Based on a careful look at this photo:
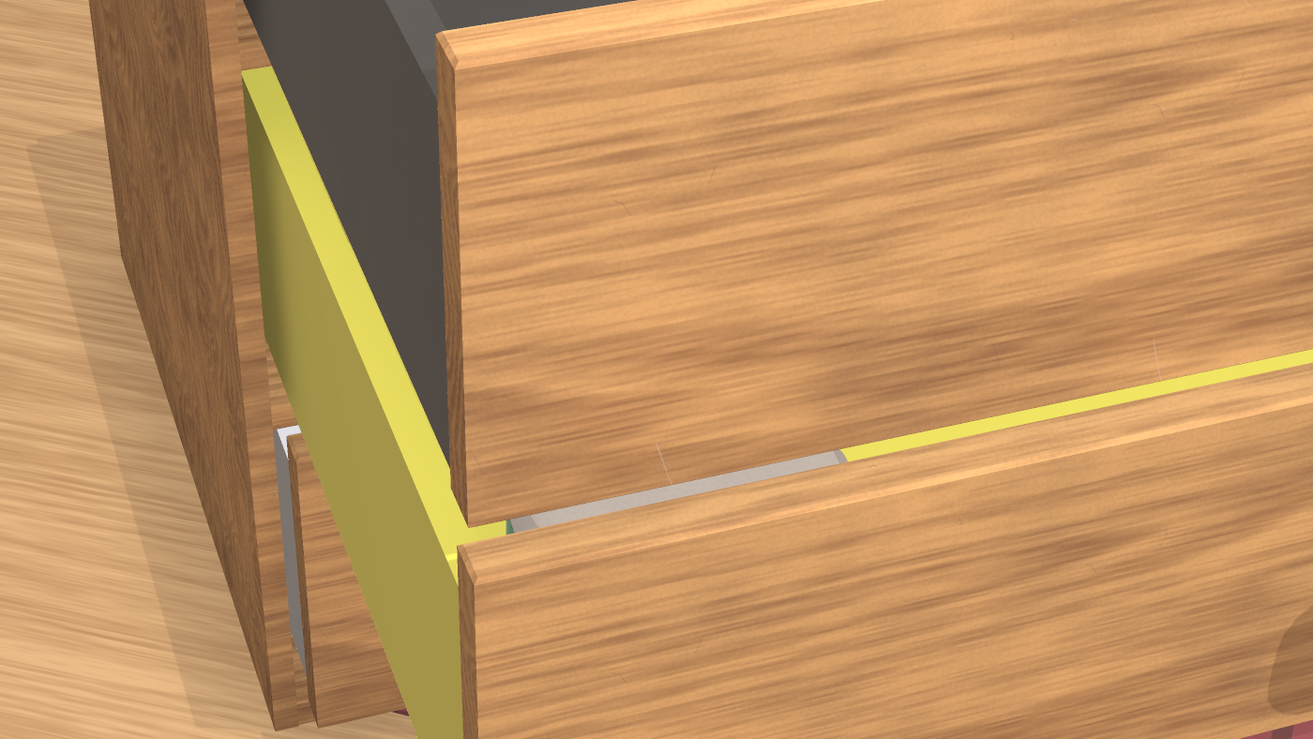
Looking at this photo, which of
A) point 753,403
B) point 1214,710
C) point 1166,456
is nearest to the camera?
point 753,403

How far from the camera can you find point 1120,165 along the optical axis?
19.70 inches

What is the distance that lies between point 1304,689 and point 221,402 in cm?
31.4

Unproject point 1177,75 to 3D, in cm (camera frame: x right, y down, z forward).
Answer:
(9.7, -5.5, 49.2)

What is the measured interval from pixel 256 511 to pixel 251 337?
0.197ft

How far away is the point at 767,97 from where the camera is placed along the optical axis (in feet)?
1.52

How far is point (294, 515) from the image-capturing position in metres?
0.73

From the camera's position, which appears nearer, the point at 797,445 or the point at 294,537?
the point at 797,445

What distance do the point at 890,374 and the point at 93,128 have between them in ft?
1.94

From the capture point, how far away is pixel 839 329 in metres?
0.50

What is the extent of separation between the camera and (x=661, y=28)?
447mm

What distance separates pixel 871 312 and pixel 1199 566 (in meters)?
0.12

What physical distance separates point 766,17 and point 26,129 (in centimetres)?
63.8

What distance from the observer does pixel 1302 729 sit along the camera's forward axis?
0.79 meters

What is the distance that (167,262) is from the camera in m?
0.82

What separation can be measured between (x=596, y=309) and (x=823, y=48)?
0.06m

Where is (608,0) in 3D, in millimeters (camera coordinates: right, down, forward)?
(-12, -91, 654)

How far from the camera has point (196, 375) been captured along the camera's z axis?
2.629 feet

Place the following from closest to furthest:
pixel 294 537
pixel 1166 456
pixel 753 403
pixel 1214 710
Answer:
pixel 753 403 < pixel 1166 456 < pixel 1214 710 < pixel 294 537

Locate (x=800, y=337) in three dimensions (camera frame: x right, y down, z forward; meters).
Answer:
(0.027, -0.006, 0.499)

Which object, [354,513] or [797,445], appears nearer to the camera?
[797,445]

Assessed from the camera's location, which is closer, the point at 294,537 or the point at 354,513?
the point at 354,513

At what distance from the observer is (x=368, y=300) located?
60.6 centimetres
